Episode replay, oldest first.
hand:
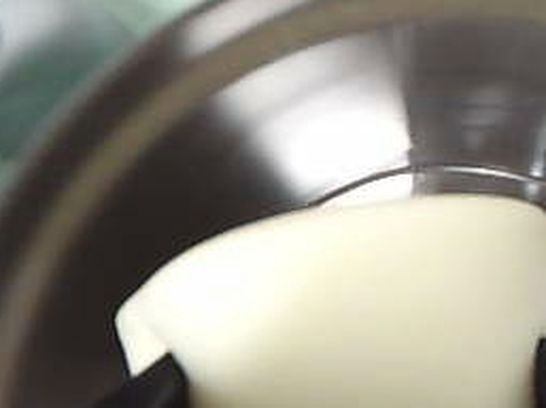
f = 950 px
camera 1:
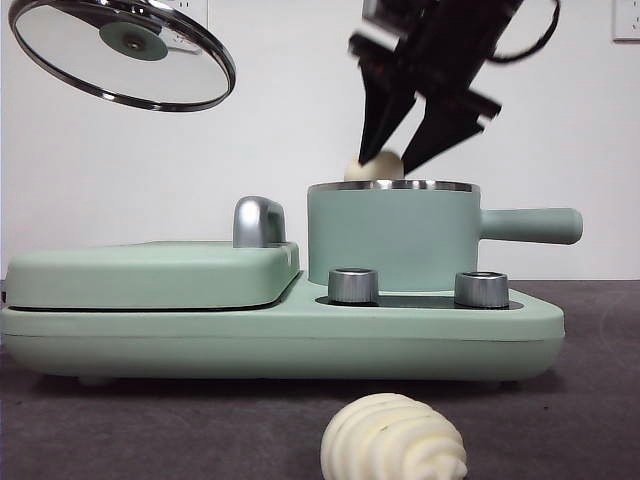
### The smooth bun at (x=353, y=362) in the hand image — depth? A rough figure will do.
About 0.11 meters

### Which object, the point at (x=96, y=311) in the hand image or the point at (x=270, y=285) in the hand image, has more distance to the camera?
The point at (x=96, y=311) in the hand image

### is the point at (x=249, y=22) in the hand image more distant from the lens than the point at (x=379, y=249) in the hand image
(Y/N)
Y

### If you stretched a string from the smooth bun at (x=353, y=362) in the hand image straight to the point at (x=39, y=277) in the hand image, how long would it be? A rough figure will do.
About 0.07 meters

